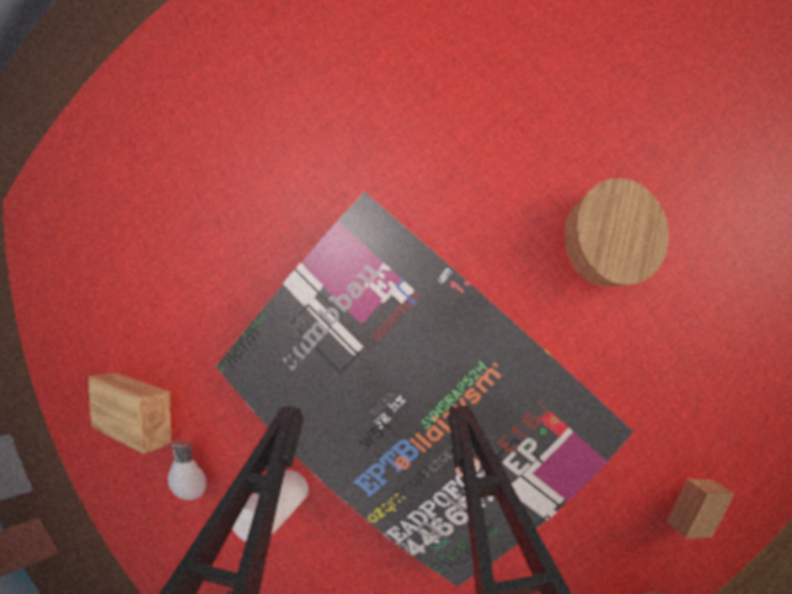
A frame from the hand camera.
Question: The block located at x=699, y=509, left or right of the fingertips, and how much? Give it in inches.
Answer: Something like 6.7in right.

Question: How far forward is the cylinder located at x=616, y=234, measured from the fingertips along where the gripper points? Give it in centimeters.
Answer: 5.8cm forward.

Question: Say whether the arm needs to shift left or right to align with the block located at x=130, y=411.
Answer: It's left for the block located at x=130, y=411.

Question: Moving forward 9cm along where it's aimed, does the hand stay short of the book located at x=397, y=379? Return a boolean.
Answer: False

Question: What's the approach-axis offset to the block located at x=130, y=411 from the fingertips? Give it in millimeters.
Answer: Something like 32mm.

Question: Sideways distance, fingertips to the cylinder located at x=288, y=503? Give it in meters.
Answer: 0.044m left.

